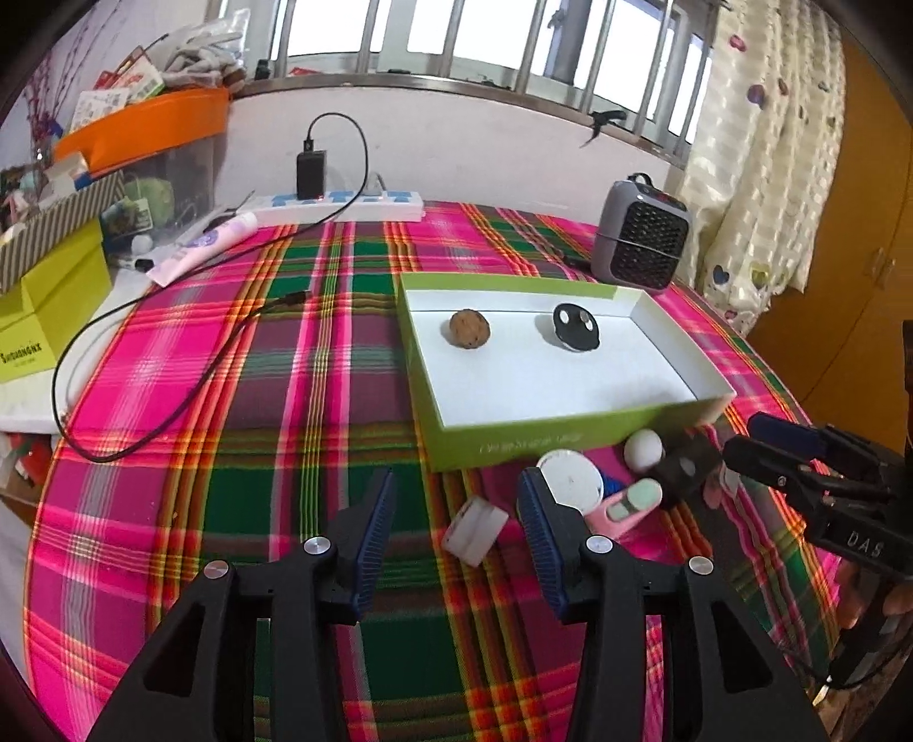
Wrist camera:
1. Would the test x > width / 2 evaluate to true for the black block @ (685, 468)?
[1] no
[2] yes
2
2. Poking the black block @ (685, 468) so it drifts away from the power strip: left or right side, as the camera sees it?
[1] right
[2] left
2
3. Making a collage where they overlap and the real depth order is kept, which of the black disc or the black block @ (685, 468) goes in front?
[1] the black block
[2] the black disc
1
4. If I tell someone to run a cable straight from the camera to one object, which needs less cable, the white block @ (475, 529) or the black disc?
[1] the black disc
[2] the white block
2
